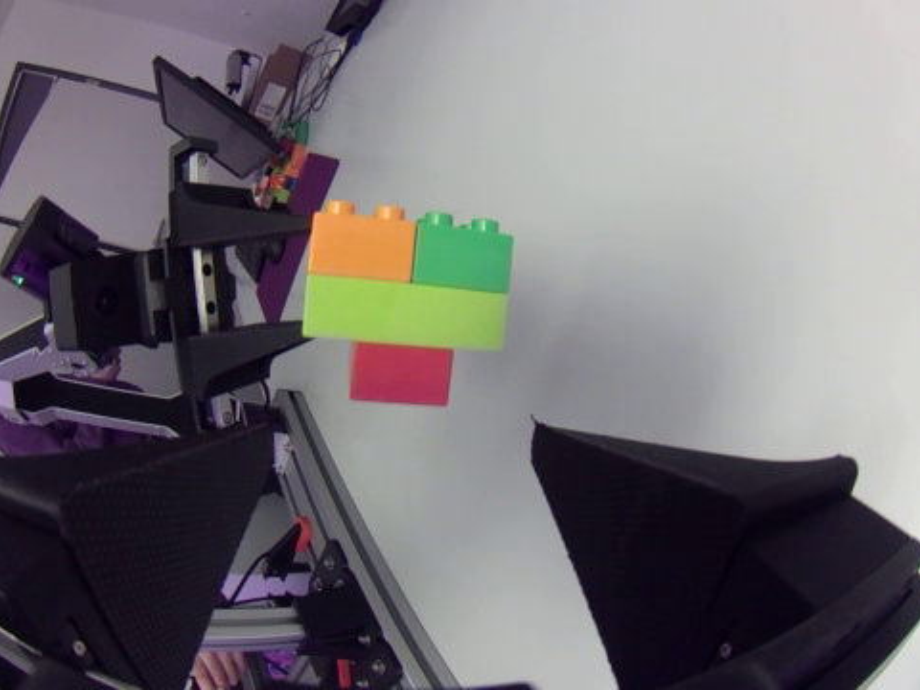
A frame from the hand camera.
Judging true size rather than image size, which is larger, the orange brick seen at [359, 242] or the lime-green brick seen at [359, 309]? Of the two objects, the orange brick seen at [359, 242] and the lime-green brick seen at [359, 309], the larger is the lime-green brick.
What's the grasp width for the orange brick seen at [359, 242]? To fit around the orange brick seen at [359, 242], the fingers should spread 0.02 meters.
How wide do my fingers need to spread to hold the lime-green brick seen at [359, 309]? Edge to edge, the lime-green brick seen at [359, 309] spans 0.02 meters.
